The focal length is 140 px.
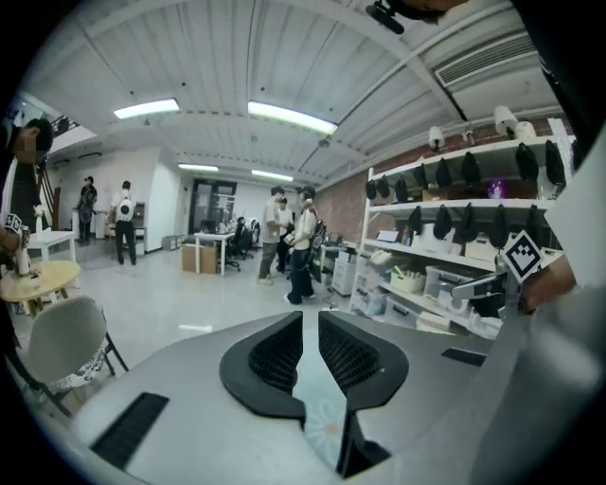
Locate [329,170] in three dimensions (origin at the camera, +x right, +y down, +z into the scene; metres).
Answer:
(0.653, -2.058, 3.866)

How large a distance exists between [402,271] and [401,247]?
37.4 cm

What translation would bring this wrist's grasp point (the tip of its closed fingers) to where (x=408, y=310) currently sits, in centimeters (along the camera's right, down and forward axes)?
(91.0, 57.7, 95.7)

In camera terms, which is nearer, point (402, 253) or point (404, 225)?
point (402, 253)

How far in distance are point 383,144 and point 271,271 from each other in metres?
3.549

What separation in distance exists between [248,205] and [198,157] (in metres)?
2.223

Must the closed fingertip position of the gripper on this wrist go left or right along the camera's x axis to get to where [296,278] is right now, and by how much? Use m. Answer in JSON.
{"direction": "left", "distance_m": 0.147}

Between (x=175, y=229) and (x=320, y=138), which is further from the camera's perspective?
(x=175, y=229)

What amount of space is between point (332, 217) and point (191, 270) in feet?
11.665

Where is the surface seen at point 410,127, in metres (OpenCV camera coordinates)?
(1.614, -1.784, 1.591)

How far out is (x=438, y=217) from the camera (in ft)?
2.856

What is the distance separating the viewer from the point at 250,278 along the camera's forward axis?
102.27 inches

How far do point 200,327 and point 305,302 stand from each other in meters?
1.368

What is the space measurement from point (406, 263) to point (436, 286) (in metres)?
0.668

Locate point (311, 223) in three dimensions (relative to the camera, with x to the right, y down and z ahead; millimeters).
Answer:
(45, -222, 1754)

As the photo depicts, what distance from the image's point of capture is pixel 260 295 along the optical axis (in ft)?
6.640

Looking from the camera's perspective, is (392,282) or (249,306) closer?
(392,282)

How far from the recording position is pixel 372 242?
1630 mm

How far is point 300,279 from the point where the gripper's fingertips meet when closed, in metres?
1.830

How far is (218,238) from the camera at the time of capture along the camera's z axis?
7.535 feet

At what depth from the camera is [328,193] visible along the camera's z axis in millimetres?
4290

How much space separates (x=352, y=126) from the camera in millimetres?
1958

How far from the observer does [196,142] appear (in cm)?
251.2

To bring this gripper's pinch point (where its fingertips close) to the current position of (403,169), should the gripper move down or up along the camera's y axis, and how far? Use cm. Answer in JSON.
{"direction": "up", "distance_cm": 80.7}

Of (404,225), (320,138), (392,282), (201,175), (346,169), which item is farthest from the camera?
(201,175)

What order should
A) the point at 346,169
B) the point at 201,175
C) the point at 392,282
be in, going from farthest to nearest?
the point at 201,175, the point at 346,169, the point at 392,282

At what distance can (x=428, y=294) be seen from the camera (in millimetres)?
921
